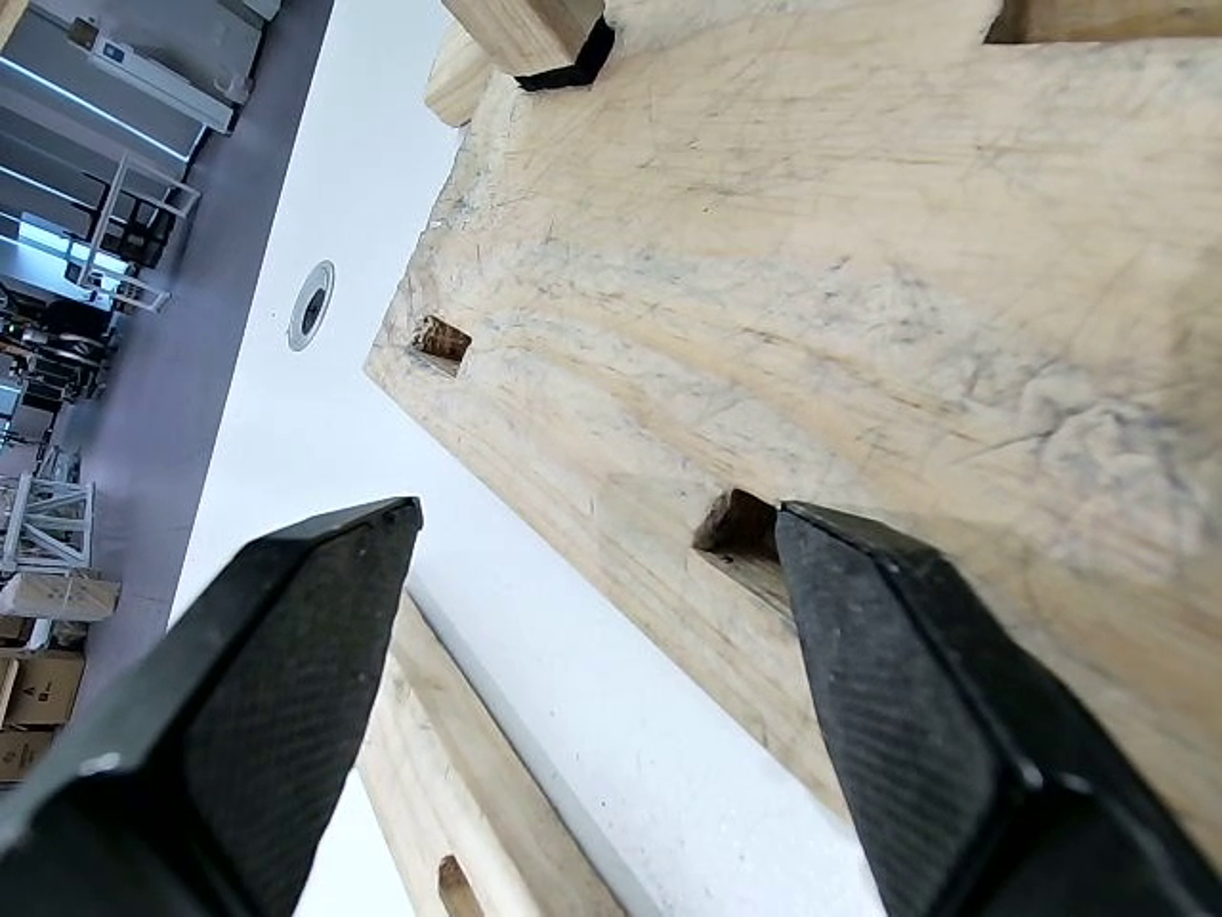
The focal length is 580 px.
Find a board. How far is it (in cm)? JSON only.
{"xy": [482, 845], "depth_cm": 12.6}
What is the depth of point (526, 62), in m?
0.176
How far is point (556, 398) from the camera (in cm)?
13.4
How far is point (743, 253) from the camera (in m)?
0.110
